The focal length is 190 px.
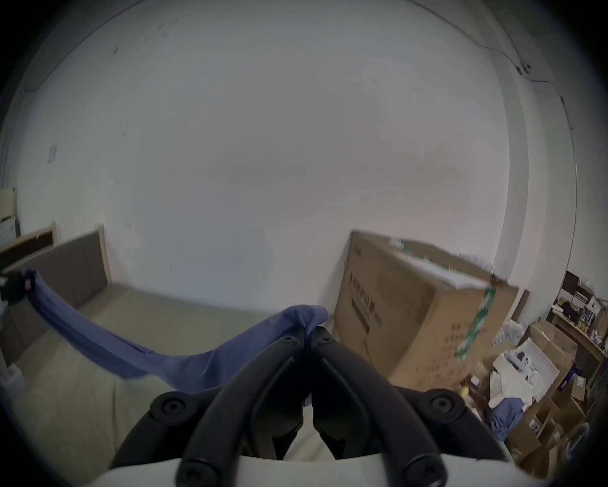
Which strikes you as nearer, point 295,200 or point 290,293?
point 295,200

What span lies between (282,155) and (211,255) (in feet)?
1.928

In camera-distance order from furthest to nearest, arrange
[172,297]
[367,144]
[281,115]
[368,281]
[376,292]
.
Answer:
[172,297] → [367,144] → [281,115] → [368,281] → [376,292]

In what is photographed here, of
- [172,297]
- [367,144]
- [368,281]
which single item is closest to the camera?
[368,281]

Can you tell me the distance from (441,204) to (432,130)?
0.427 meters

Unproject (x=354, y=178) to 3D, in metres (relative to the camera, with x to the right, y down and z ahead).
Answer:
(0.236, -0.303, 0.839)

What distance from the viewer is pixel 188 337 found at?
640 mm

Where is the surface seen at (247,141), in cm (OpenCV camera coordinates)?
(-25.4, -45.9, 75.3)

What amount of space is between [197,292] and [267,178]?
715 millimetres

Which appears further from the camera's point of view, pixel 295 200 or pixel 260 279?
pixel 260 279

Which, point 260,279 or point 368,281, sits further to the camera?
point 260,279

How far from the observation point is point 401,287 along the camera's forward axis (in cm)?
45.7

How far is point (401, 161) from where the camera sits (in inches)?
32.46

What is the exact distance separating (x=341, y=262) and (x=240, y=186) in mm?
614

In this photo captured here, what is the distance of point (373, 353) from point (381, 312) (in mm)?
144

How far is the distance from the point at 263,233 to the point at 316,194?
1.005 feet

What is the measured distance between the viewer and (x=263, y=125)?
737mm

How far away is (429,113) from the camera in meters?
0.743

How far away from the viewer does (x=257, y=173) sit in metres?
0.801

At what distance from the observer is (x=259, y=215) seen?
0.856m

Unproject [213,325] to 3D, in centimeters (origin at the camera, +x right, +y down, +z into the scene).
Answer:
(-41.2, 37.0, 75.0)

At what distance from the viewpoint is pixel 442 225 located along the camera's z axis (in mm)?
949

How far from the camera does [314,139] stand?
2.541ft
